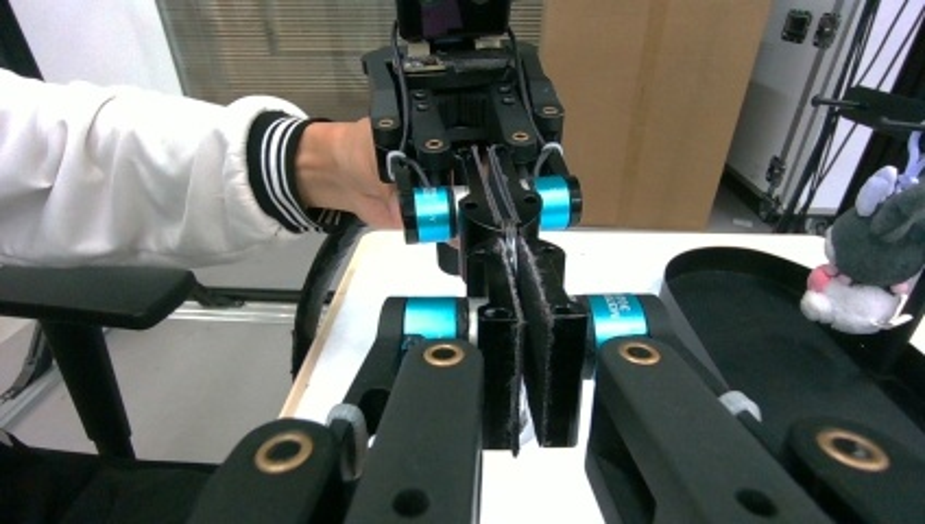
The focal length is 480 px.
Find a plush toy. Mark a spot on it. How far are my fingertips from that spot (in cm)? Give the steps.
Where the fingertips would meet: pixel (500, 288), depth ≈ 11.2 cm
Plush toy: pixel (858, 287), depth ≈ 34.3 cm
Ahead = object depth − fingertip depth = 34.3 − 11.2 = 23.1 cm
Right of the fingertips ≈ 27.9 cm
Down from the fingertips ≈ 1.2 cm
Distance = √(ahead² + right² + down²) = √(23.1² + 27.9² + 1.2²) = 36.2 cm
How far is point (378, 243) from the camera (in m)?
0.557
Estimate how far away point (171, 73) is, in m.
1.904
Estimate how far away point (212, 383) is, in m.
1.246
